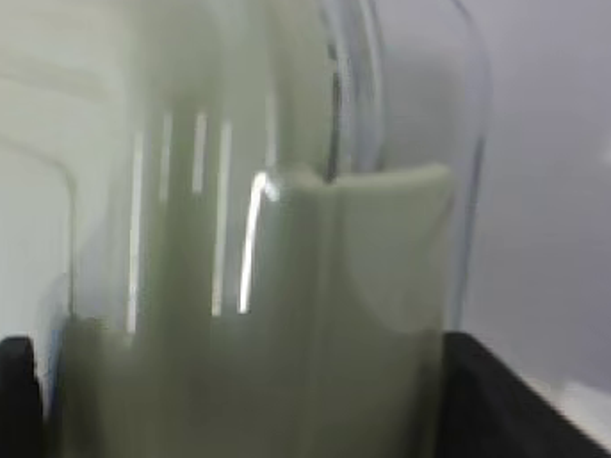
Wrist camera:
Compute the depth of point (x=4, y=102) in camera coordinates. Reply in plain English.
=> The camera is separated from point (x=4, y=102) by 11.3 centimetres.
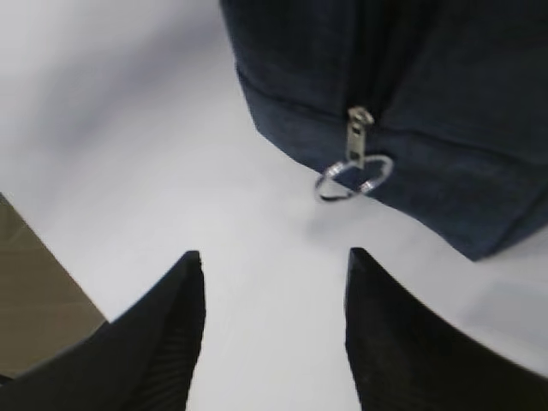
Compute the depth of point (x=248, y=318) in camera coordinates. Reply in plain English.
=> The camera is separated from point (x=248, y=318) by 20.5 centimetres.
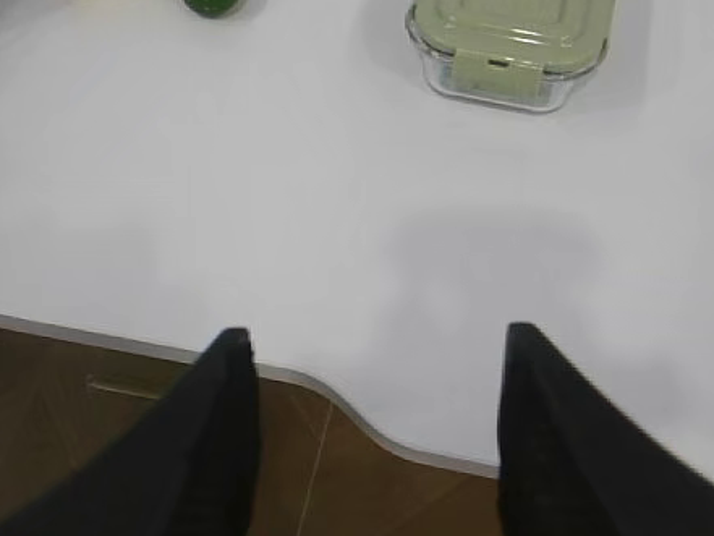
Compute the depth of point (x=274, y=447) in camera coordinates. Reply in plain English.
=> The camera is separated from point (x=274, y=447) by 128.5 centimetres.
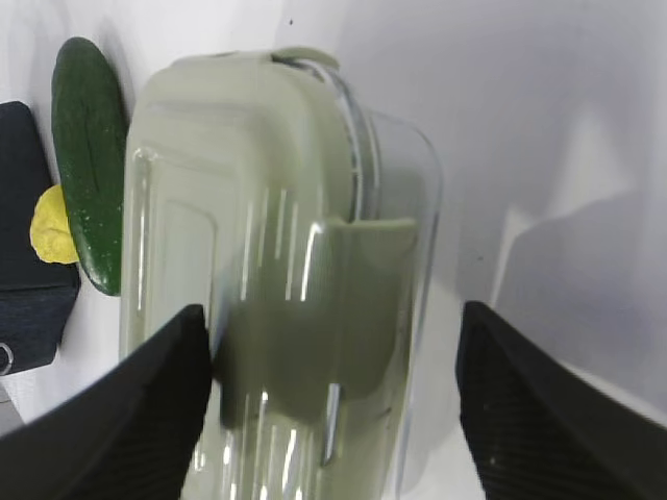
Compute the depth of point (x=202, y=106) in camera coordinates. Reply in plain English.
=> The camera is separated from point (x=202, y=106) by 12.1 centimetres.
